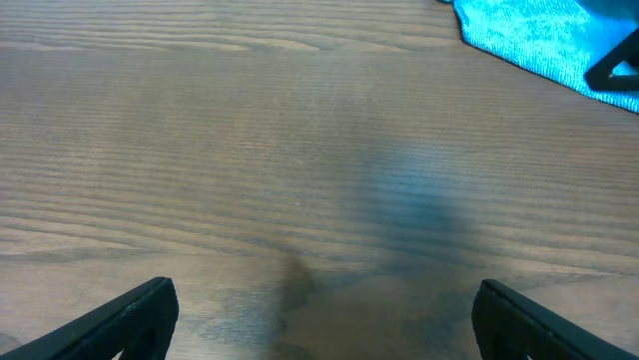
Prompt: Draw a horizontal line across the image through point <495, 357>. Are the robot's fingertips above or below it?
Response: In the image, the robot's fingertips are above point <495, 357>.

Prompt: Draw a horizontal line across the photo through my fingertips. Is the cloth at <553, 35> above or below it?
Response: In the photo, the cloth at <553, 35> is above the fingertips.

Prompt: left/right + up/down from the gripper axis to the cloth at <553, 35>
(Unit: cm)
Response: To line the gripper up with the cloth at <553, 35> in its own frame, it should move 19.1 cm right and 6.3 cm up.

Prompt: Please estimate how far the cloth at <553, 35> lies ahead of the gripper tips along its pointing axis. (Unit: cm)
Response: 22.1 cm more.

